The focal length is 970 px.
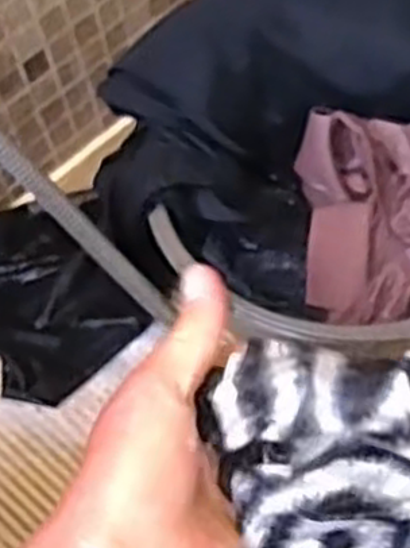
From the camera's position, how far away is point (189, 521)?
1.167 ft

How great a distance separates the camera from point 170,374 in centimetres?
36.4

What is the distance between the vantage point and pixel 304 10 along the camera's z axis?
636mm

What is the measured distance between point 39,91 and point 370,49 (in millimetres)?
326

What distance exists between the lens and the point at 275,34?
2.078 feet

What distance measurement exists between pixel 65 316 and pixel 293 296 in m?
0.237

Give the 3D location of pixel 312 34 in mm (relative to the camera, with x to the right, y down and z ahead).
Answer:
(70, -154, 632)

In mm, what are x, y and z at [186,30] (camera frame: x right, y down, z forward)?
(-11, -166, 678)

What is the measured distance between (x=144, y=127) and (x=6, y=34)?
184mm

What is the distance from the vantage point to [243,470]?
375 mm

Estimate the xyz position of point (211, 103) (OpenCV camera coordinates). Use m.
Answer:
(0.005, -0.112, 0.652)

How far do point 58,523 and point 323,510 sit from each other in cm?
9.8

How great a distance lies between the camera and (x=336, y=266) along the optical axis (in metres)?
0.659

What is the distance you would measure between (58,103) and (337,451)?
1.861 feet

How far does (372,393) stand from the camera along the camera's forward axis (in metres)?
0.353

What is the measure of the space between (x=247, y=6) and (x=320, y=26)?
0.180ft

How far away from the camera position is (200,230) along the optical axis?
0.650m

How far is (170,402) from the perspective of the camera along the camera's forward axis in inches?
14.12
